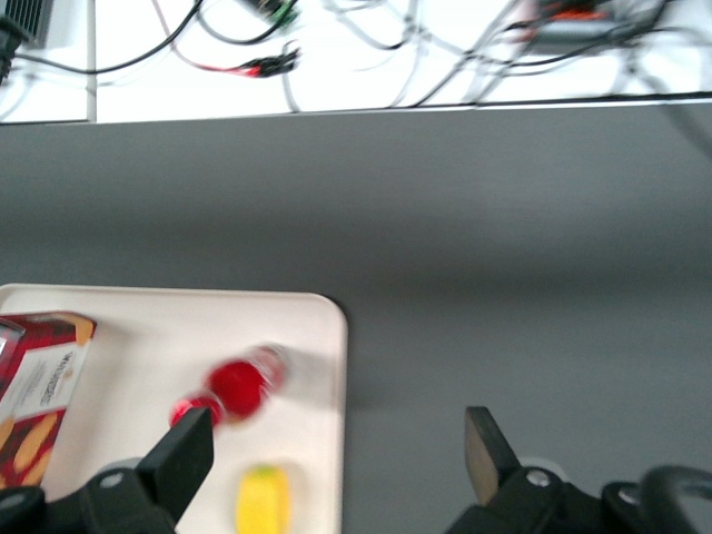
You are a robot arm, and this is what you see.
**Question:** Let me know the depth of the point at column 239, row 176.
**Answer:** 46.5 centimetres.

**Question:** Say the depth of the point at column 678, row 282.
**Answer:** 44.3 centimetres.

**Question:** how far away is the bottle at column 236, row 387 from the point at column 552, row 161
**Answer:** 38.8 centimetres.

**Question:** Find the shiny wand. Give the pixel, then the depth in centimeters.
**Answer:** I can't see the shiny wand here.

